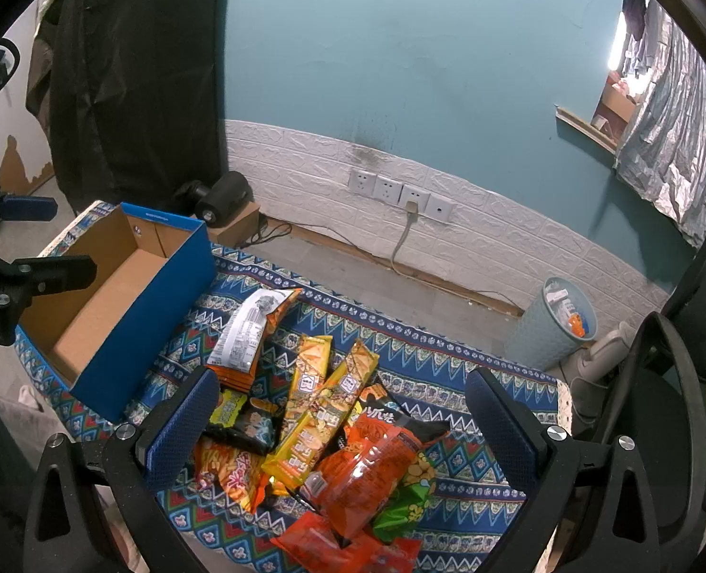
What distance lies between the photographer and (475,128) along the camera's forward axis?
2.152ft

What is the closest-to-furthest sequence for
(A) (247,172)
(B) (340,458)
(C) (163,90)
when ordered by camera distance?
(B) (340,458)
(C) (163,90)
(A) (247,172)

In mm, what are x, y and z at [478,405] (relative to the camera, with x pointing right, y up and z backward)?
(47, -44, -96)

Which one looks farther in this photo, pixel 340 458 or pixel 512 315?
pixel 512 315

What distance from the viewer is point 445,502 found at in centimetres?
29.4

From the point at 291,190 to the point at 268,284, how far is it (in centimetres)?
66.7

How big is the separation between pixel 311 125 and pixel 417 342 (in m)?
0.735

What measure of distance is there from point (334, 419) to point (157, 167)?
87.5cm

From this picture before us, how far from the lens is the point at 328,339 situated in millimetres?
405

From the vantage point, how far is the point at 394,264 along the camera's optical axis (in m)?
1.069

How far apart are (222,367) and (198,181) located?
32.96 inches

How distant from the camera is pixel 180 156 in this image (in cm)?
77.1

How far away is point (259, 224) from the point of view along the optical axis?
112.3cm

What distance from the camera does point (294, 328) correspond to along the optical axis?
42.3cm

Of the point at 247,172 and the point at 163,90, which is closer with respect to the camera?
the point at 163,90

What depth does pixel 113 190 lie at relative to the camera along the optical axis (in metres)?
0.588

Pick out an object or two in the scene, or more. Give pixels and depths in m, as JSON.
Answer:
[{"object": "snack packets", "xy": [326, 436], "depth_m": 0.283}]

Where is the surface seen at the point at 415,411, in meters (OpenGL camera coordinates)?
(0.087, -0.173, -0.376)
